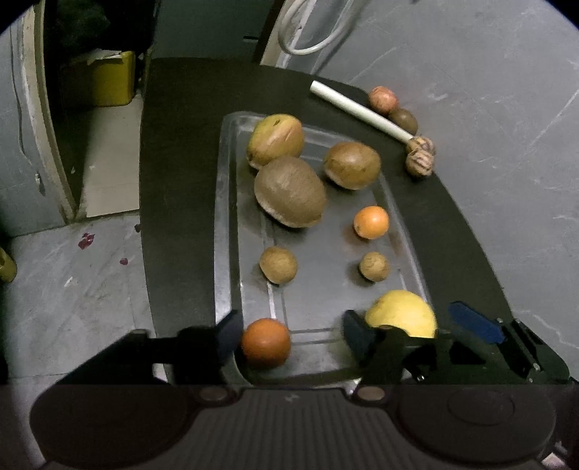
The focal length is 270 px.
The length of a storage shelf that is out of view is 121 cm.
Input: Quick one: the metal tray at [226, 231] or pixel [213, 81], which is farther out from the camera?
Output: Pixel [213, 81].
Input: Which one is closer to the lens, the orange at [266, 342] or the dark brown fruit at [404, 120], in this image?
Output: The orange.
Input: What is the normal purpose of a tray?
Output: Holding or carrying items.
Input: distance camera the yellow box at [109, 78]
A rough figure will do. Say it as you would aloud.
Output: Ninety-seven centimetres.
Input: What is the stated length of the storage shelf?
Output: 121 cm.
Input: Which has the lower depth value, the white tube at [360, 110] or the grey floor at [72, 271]?
Output: The white tube.
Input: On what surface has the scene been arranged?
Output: The scene has been arranged on a dark table that stands on a grey floor.
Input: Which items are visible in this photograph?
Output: A grey tray, several round brown, orange and yellow produce-like items, a white stick-like object and a dark gripper are visible.
